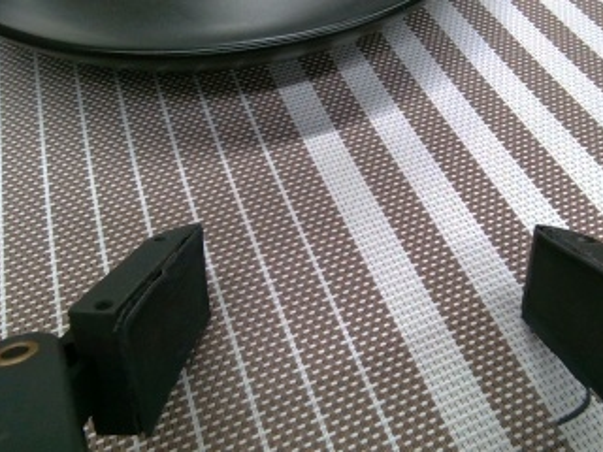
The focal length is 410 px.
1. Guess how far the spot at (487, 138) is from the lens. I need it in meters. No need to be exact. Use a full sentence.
In this image, the depth of the spot at (487, 138) is roughly 0.12 m.
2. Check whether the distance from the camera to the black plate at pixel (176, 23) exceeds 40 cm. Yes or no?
No.
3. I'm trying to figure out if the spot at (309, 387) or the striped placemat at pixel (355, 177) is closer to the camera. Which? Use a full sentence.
Between the striped placemat at pixel (355, 177) and the spot at (309, 387), the nearer to the camera turns out to be the spot at (309, 387).
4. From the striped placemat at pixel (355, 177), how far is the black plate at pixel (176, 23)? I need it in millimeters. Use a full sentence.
A string stretched from the striped placemat at pixel (355, 177) to the black plate at pixel (176, 23) would measure 88 mm.
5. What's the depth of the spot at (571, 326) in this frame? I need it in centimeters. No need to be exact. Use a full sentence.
From the lens, the spot at (571, 326) is about 7 cm away.
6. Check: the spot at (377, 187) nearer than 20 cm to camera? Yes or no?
Yes.
